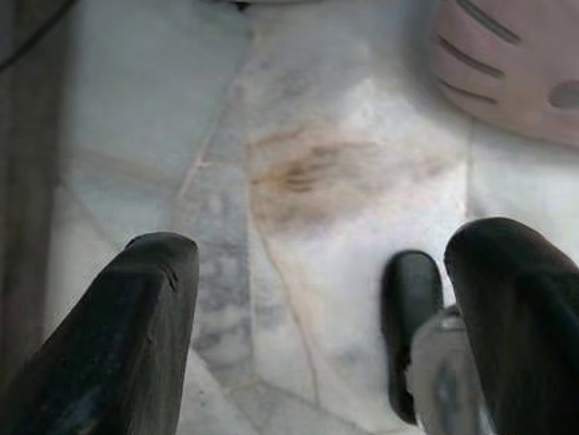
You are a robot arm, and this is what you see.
Operator: Is the spot at pixel 31,367 further back in the scene than the spot at pixel 22,336?
Robot: No
Operator: For this image, determine the depth of the spot at pixel 321,354. (Unit: cm)
Robot: 62.2 centimetres
Operator: Distance from camera: which is greater, the spot at pixel 11,184 or the spot at pixel 43,174?
Robot: The spot at pixel 43,174
Operator: Estimate depth: the spot at pixel 547,206. (Unit: cm)
Robot: 61.5 centimetres
